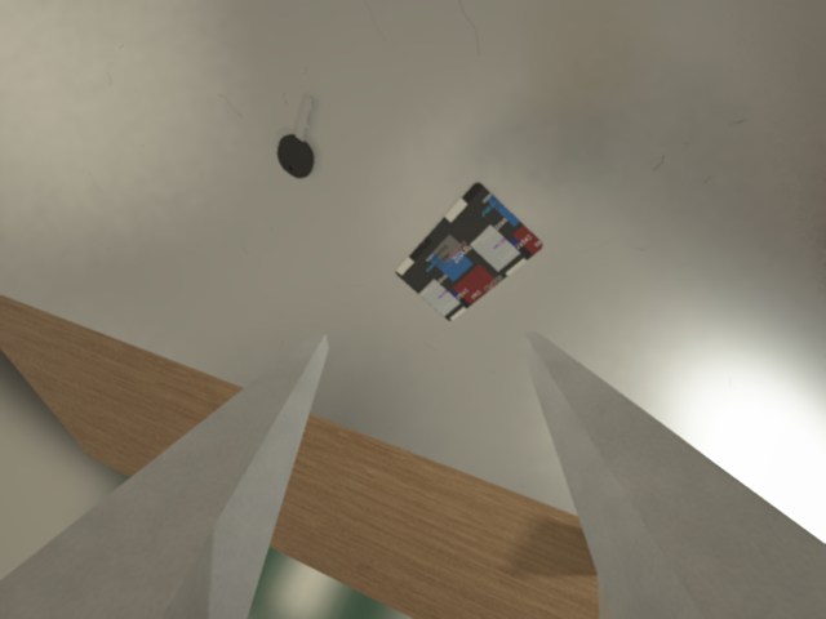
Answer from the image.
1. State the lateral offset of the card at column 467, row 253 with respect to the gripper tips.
2.8 centimetres to the right.
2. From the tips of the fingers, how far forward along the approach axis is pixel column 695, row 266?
6.2 centimetres.
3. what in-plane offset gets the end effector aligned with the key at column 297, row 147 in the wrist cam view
7.9 centimetres to the left, then 5.6 centimetres up.
